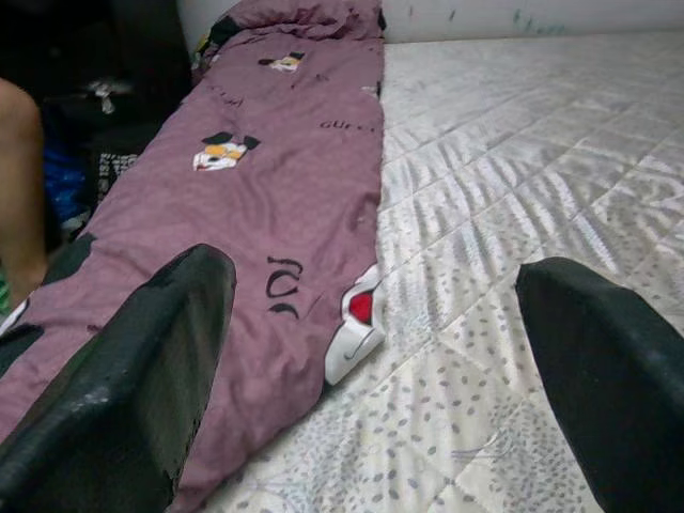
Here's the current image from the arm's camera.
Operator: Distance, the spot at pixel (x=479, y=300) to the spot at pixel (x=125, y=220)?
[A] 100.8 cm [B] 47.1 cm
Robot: [B]
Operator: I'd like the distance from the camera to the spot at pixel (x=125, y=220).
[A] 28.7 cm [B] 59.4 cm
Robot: [B]
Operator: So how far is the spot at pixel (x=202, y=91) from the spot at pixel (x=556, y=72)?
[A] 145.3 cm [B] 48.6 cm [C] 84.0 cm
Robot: [C]
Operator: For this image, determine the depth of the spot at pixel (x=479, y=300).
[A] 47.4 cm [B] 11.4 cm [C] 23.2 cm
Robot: [A]
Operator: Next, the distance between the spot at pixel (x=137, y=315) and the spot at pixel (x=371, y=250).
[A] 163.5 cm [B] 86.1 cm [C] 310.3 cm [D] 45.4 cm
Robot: [D]
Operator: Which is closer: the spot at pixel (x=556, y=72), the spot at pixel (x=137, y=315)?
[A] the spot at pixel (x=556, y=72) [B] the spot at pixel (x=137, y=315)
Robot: [B]
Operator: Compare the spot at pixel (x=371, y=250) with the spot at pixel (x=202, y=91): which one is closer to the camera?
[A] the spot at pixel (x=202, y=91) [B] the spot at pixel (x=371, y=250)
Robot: [B]
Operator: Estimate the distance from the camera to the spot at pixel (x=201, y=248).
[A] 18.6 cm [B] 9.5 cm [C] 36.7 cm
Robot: [B]
